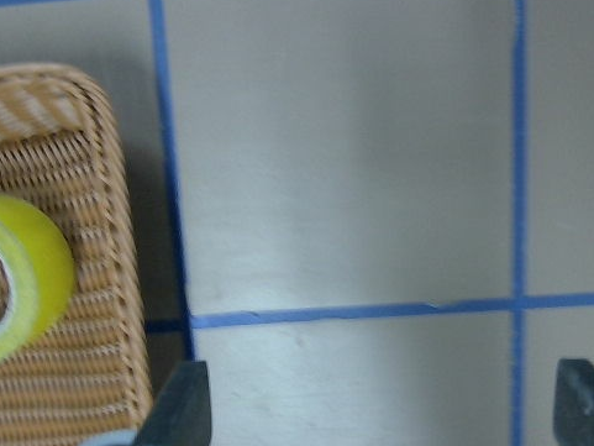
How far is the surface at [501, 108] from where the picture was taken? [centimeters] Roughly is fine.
Roughly 38 centimeters from the viewpoint.
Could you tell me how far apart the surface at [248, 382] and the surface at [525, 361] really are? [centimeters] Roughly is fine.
My estimate is 20 centimeters.
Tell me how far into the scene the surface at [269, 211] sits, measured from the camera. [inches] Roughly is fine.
Its depth is about 16 inches.
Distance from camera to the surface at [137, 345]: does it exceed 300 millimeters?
Yes.
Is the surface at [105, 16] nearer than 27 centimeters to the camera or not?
No.
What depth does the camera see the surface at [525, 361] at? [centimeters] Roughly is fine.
I'd say 41 centimeters.
